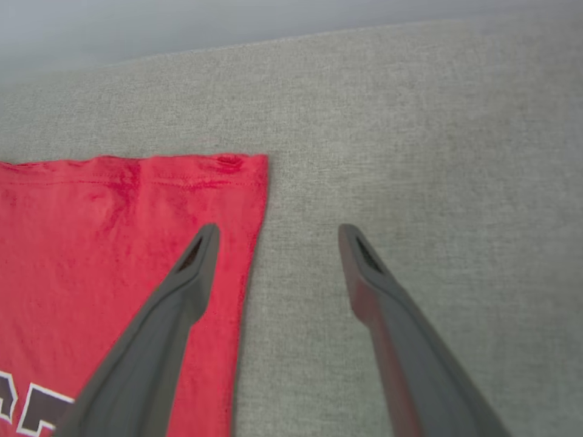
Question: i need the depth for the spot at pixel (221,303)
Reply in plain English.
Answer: Relative to the camera, the spot at pixel (221,303) sits at a depth of 0.165 metres.

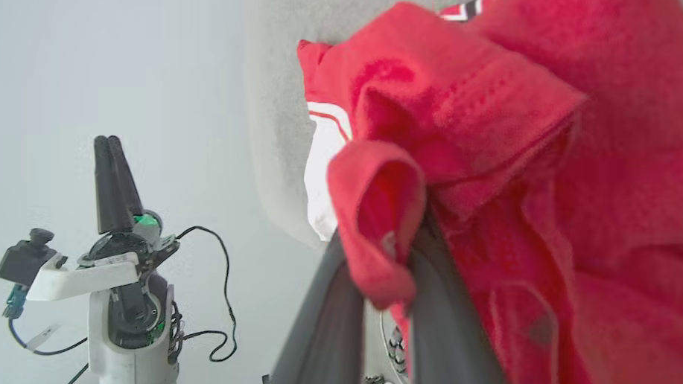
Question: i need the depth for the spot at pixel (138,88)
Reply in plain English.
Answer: Relative to the camera, the spot at pixel (138,88) sits at a depth of 0.947 metres.

